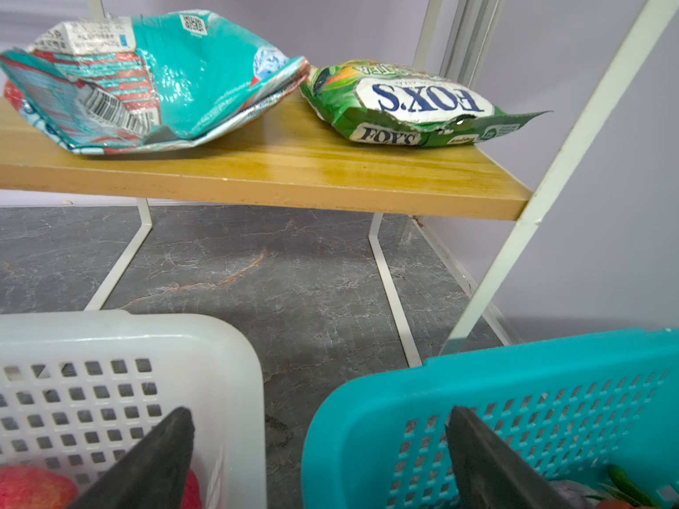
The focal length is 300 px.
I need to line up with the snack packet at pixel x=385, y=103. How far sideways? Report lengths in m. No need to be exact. About 0.04 m to the right.
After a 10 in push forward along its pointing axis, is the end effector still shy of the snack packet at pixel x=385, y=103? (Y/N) N
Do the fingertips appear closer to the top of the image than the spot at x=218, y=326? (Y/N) N.
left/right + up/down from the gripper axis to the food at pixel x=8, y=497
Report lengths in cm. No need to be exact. The gripper should go 12 cm to the left and 5 cm down.
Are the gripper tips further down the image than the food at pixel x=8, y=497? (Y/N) N.
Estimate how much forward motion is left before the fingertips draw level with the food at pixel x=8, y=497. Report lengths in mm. The food at pixel x=8, y=497 is 6 mm ahead.
